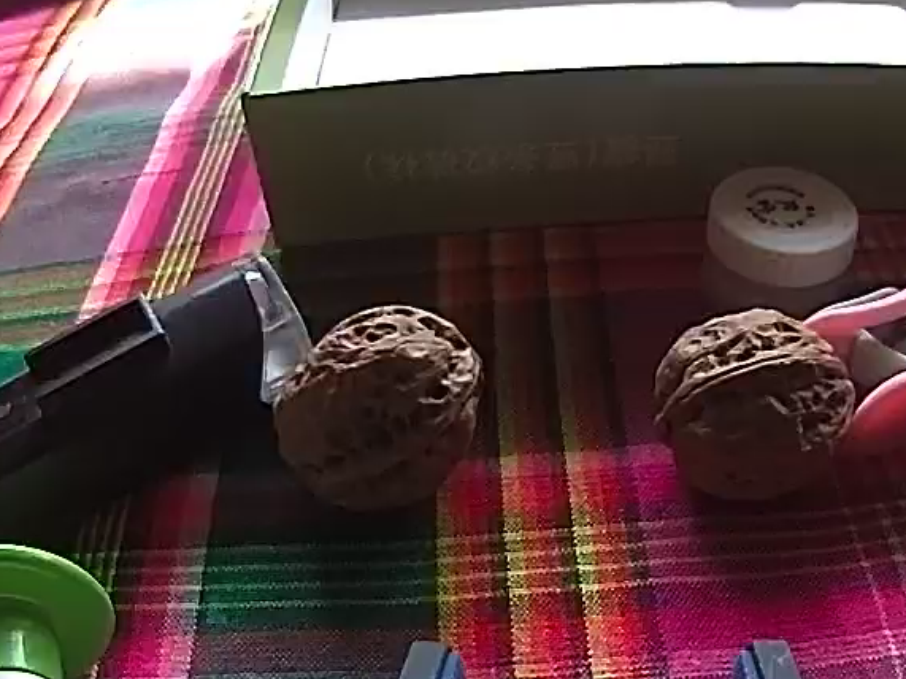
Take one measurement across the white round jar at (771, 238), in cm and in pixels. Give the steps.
Physical size ~ 2.6 cm
Edge pixels: (706, 230), (855, 249)
Apparent size = sqrt((855 - 706)**2 + (249 - 230)**2) = 150 px
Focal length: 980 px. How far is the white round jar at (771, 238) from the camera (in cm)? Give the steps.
Depth = focal length * physical size / apparent size = 980 * 2.6 / 150 = 17.0 cm
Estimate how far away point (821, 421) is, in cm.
14.1
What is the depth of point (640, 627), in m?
0.135
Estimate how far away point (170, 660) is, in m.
0.131
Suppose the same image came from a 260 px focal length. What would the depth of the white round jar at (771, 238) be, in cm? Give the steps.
Depth = focal length * physical size / apparent size = 260 * 2.6 / 150 = 4.5 cm
